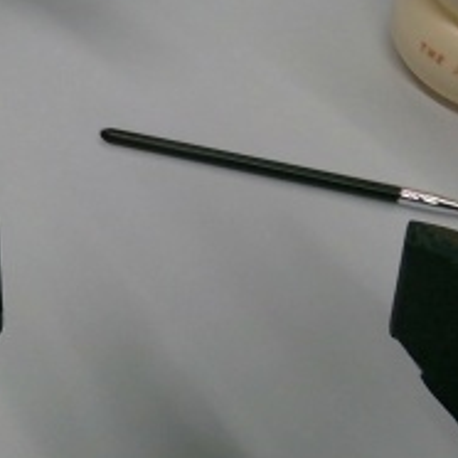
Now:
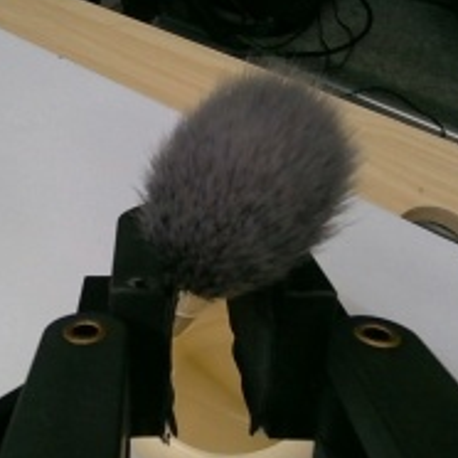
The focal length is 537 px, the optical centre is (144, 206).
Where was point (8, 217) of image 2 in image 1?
out of view
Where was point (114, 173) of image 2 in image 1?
out of view
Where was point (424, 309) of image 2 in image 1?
out of view
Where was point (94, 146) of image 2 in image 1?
out of view
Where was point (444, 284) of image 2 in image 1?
out of view
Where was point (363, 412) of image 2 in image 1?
on the gripper
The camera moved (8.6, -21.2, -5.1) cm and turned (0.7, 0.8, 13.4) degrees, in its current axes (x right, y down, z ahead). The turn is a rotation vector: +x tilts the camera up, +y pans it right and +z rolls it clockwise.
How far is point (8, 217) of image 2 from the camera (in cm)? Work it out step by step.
Same point in image 1: out of view, so can't triangulate
Depth ≈ 39.8 cm
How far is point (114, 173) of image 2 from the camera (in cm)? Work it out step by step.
Same point in image 1: out of view, so can't triangulate
Depth ≈ 40.4 cm
